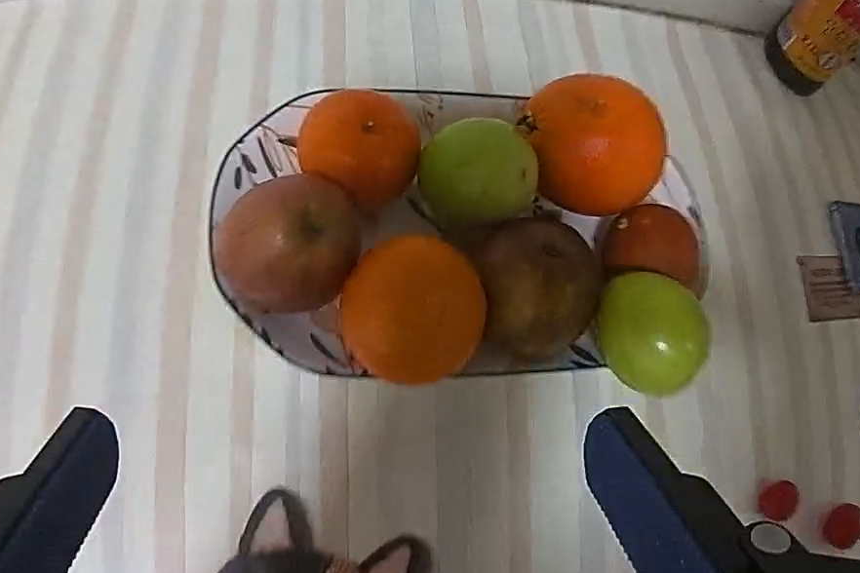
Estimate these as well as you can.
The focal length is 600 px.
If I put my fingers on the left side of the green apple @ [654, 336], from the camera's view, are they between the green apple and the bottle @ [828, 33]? no
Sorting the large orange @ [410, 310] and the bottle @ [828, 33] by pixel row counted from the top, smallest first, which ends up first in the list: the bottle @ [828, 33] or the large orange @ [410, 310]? the bottle
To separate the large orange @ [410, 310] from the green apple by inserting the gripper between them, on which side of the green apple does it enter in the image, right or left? left
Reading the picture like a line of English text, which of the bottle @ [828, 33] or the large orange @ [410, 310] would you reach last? the bottle
